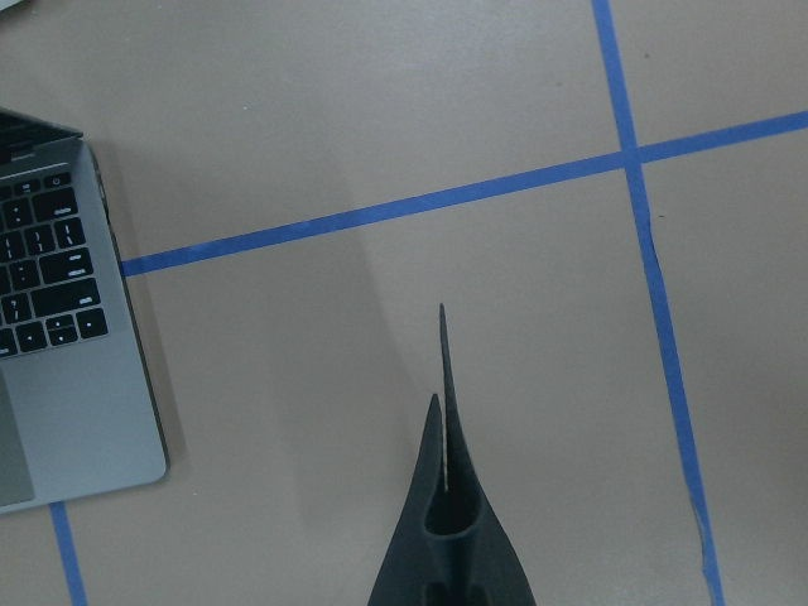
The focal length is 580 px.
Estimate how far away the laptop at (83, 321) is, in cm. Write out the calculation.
Actual span: about 21.5 cm
Endpoints: (83, 142), (83, 495)
Span in the image = 495 - 142 = 353 px
Distance = focal length * actual span / span in the image = 580 * 21.5 / 353 = 35.3 cm
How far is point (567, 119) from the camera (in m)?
0.347
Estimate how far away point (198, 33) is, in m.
0.350
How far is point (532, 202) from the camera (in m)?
0.349
